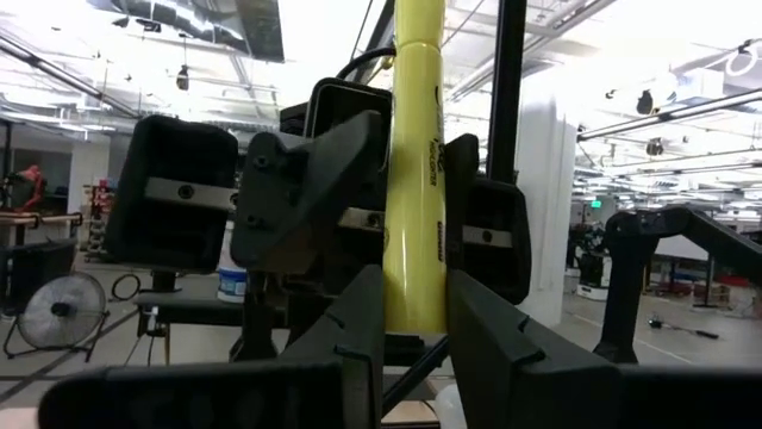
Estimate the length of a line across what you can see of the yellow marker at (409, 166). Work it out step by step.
Actual size ≈ 1.6 cm
Opposite edges: (389, 166), (443, 166)
Size in pixels = 443 − 389 = 54 px
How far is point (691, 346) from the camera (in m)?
3.73
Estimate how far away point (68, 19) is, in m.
3.52
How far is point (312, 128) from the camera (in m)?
0.21
